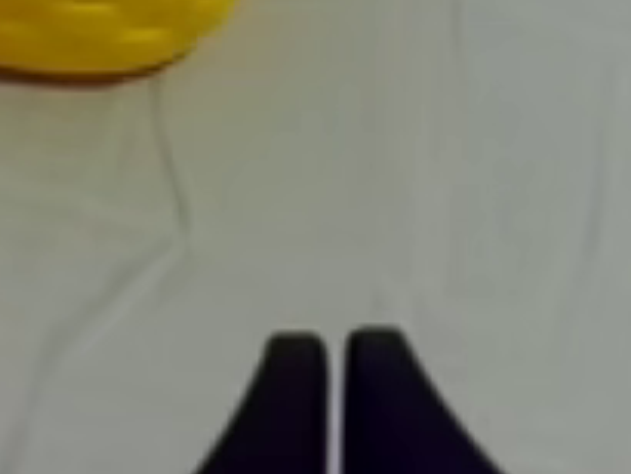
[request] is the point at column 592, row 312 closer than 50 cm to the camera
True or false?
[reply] True
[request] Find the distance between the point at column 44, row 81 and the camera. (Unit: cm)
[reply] 40.1 cm
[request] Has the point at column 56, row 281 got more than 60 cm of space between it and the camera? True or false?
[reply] False
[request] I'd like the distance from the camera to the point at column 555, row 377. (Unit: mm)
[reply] 379 mm
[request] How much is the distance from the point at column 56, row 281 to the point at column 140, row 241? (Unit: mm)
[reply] 32 mm
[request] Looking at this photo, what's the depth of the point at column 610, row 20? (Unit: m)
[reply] 0.530 m
